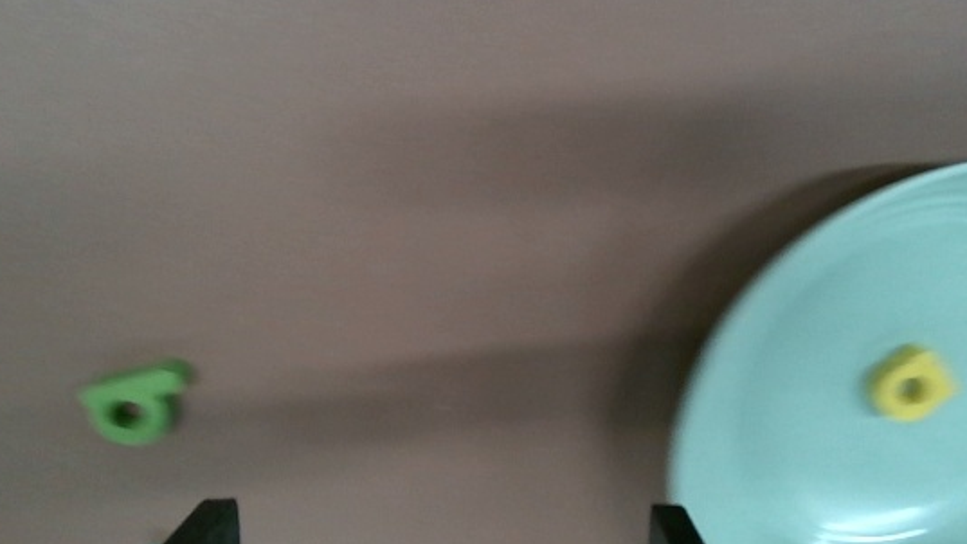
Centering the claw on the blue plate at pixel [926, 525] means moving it 18.1 cm to the right and 5.5 cm down.
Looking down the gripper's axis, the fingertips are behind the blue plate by 10.1 cm.
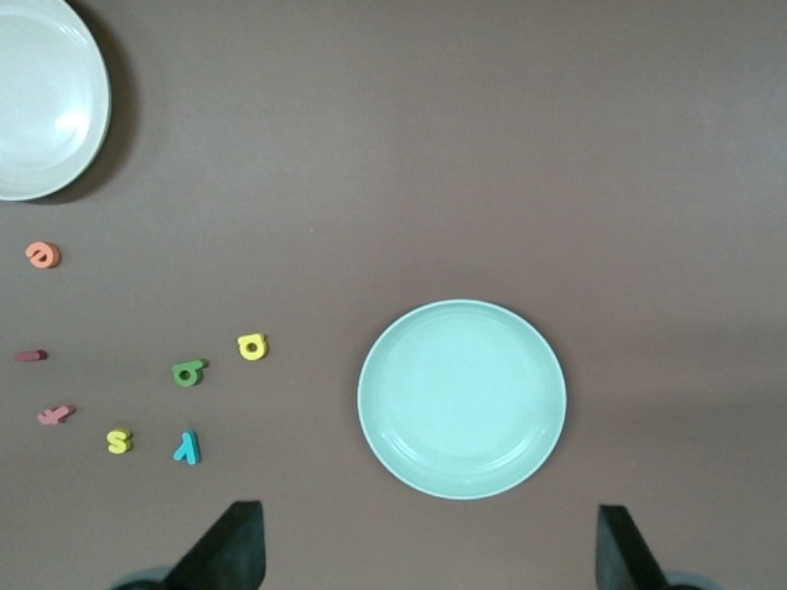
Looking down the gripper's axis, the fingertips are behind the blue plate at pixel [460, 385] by 38.9 cm.
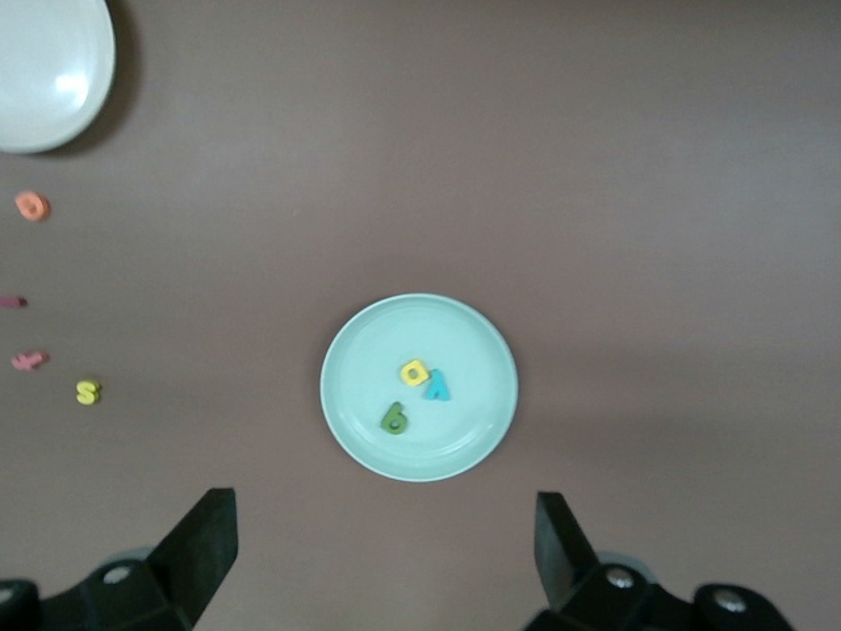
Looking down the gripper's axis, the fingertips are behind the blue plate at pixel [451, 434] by 36.7 cm.
